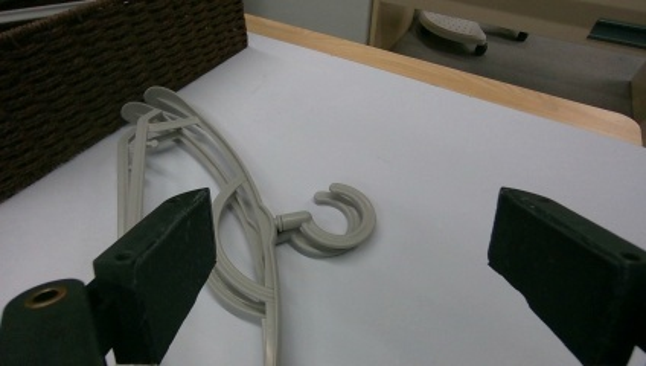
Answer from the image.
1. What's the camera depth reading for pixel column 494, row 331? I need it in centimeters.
22.0
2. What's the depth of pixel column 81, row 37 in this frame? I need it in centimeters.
29.5
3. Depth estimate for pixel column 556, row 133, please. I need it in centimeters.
36.0
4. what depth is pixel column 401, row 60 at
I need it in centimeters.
50.9
